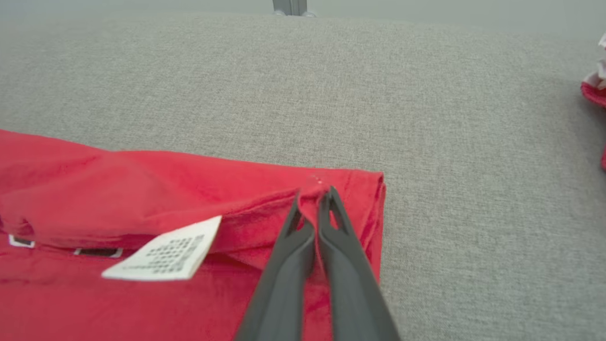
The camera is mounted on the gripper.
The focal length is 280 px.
### how much deeper in the frame is the spot at (322, 14) than the spot at (171, 336)
[cm] Tell me briefly.
Depth difference is 46.6 cm.

### Please report the distance between the lens and the spot at (442, 305). [cm] Tell me briefly.
About 13.8 cm.

### Estimate how far from the lens the spot at (276, 86) is. [cm] Tell me briefly.
23.5 cm from the camera.

### How far off is the spot at (85, 340) from whoever took this picture in cm? Tell me briefly.
Maybe 13.5 cm.

### Is the spot at (599, 170) farther from the camera than the spot at (69, 42), or is it the other way around? Tell me briefly.
I think the spot at (69, 42).

### Work out how far the spot at (276, 86) is from the spot at (171, 336). [cm] Tell me briefly.
Close to 18.5 cm.

